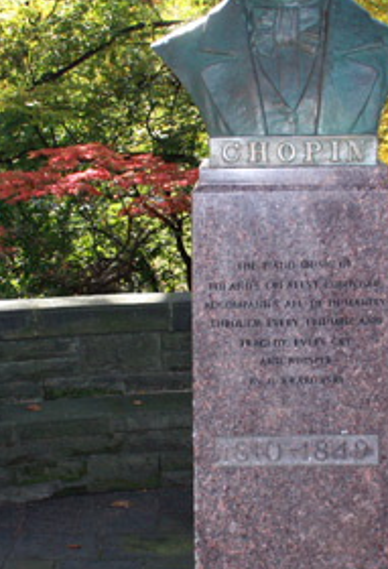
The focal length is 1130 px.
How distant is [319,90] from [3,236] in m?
10.8

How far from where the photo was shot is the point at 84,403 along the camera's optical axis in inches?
292

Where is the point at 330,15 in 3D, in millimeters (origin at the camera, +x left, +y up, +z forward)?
(-443, 867, 3712)

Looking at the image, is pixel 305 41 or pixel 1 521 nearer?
pixel 305 41

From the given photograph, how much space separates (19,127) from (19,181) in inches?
198

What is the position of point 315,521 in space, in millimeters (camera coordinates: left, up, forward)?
(-383, -746, 3492)

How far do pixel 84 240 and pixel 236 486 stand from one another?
43.1 ft

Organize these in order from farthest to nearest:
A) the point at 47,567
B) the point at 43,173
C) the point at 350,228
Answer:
the point at 43,173 → the point at 47,567 → the point at 350,228

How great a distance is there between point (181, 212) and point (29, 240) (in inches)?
133

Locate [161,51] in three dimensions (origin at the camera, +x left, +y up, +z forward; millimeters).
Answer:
(106, 782, 3917)

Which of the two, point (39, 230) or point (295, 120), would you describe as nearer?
point (295, 120)

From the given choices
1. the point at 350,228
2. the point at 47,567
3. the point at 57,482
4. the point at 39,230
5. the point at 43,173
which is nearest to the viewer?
the point at 350,228

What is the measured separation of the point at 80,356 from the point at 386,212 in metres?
4.31

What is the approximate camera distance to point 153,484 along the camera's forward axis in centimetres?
735

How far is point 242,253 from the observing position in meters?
3.43

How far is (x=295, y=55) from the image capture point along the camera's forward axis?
144 inches

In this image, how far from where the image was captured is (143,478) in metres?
7.35

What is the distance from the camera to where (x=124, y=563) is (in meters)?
6.17

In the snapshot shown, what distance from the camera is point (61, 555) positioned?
6308 mm

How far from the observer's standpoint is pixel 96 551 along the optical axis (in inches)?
250

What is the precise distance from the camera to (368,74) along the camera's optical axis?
3640 mm

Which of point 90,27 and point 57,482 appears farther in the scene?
point 90,27

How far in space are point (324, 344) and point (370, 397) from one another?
0.72ft
